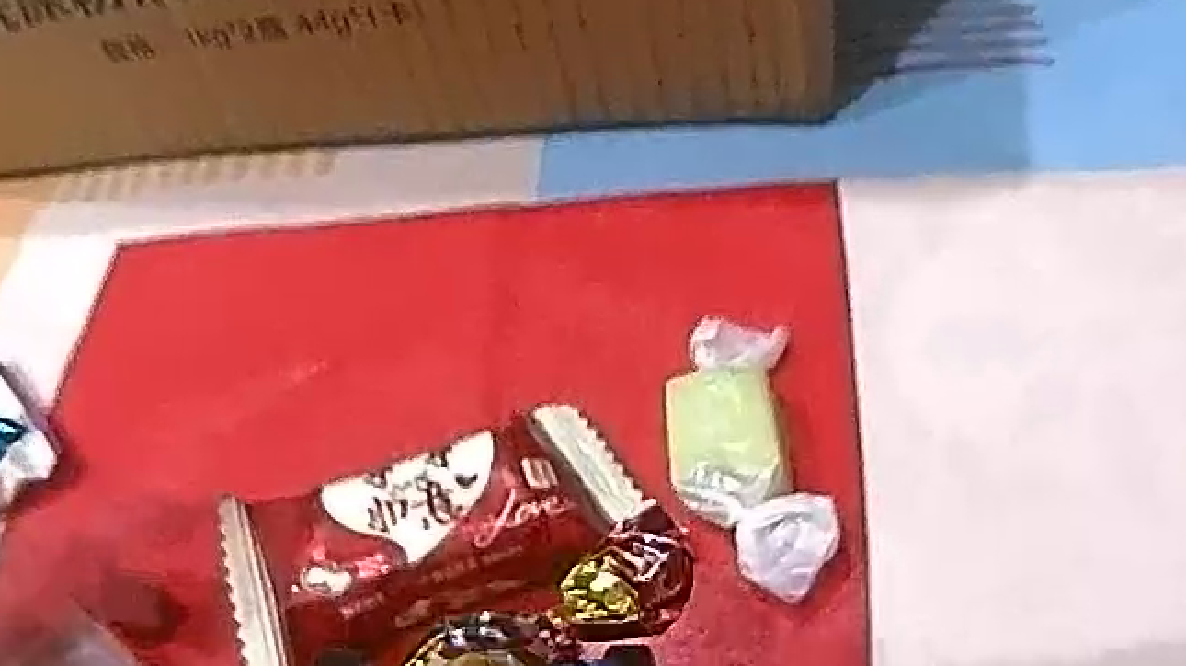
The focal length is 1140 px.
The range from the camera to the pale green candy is 17.3 cm.
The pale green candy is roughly 1.8 cm across.
